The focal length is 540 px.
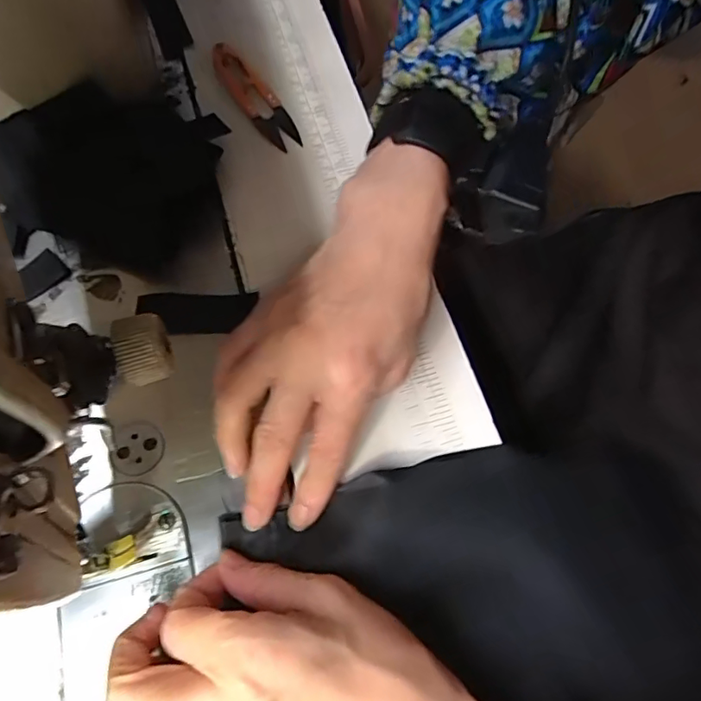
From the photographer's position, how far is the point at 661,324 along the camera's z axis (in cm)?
41.0

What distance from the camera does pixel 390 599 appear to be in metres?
0.243

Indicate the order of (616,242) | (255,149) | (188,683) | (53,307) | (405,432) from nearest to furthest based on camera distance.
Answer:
(188,683)
(405,432)
(53,307)
(255,149)
(616,242)

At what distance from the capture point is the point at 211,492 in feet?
0.891

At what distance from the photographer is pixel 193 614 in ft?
0.697

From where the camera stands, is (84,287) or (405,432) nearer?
(405,432)

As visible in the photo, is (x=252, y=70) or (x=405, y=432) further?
(x=252, y=70)

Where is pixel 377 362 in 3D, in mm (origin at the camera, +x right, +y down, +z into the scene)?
(12, 5, 238)

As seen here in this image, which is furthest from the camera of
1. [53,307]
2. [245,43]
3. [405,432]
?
[245,43]

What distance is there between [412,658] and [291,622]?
4.7 cm

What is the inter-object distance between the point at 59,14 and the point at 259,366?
1.105ft

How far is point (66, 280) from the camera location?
0.319m

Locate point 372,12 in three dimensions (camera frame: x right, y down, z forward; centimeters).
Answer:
(6.6, -101.3, 160.7)

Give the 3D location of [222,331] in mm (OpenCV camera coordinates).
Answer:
(-74, -11, 308)

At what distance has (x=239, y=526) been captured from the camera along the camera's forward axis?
26.2 centimetres

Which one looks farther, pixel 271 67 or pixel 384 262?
pixel 271 67

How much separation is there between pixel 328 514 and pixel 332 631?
0.202ft

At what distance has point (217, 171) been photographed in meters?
0.340

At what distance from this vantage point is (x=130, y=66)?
37.8 cm

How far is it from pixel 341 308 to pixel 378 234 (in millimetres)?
42

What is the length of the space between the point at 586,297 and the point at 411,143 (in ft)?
0.927

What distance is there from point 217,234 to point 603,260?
0.335 meters

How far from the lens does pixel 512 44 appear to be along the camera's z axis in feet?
0.932
